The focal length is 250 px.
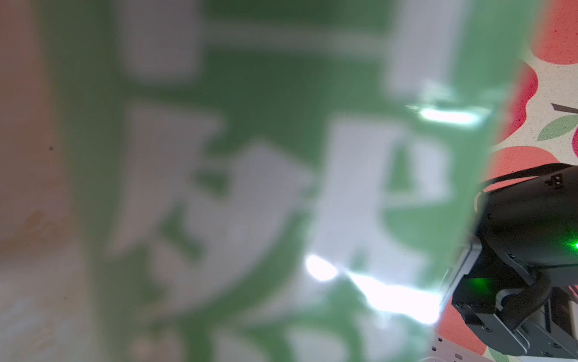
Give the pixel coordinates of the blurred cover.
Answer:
[264,145]

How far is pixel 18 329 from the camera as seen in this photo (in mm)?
91

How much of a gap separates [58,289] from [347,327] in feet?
0.488

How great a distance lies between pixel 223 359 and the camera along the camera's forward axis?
0.102 meters

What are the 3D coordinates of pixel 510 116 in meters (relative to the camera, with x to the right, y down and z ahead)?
(0.475, -0.132, 0.572)

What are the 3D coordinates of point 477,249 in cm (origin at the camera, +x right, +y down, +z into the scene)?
(15.4, 5.3, 22.0)

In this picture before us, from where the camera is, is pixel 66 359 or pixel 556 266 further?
pixel 556 266

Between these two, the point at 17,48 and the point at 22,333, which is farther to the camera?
the point at 22,333

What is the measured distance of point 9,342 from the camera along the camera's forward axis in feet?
0.293

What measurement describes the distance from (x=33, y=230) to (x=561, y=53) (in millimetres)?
803

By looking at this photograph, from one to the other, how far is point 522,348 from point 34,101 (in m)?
0.350

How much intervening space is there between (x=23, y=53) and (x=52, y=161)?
1.37 inches

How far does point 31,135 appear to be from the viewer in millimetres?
79

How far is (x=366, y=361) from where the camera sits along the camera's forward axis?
0.164 m

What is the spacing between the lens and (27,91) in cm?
7.5

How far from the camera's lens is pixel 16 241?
0.273 ft

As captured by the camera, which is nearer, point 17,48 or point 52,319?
point 17,48

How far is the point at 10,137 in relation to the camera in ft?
0.244
